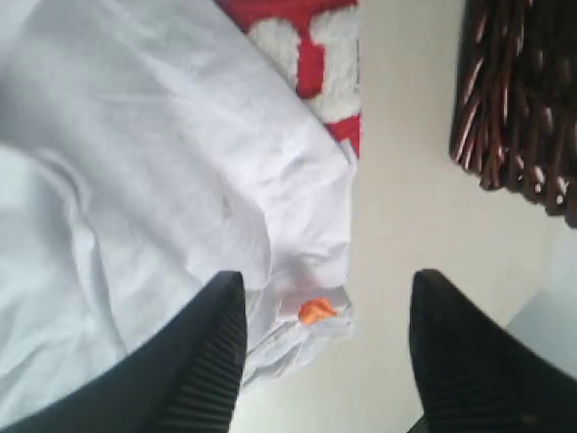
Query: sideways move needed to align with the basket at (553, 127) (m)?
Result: Around 0.128 m right.
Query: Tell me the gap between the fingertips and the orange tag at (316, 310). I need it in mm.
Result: It measures 158 mm.
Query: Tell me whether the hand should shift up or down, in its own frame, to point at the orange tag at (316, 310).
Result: Move down.
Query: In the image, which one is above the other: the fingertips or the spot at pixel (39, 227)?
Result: The spot at pixel (39, 227) appears above the fingertips in the image.
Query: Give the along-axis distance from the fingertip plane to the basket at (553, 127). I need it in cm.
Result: 17.1 cm from the fingertips.
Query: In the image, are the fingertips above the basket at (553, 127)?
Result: No.
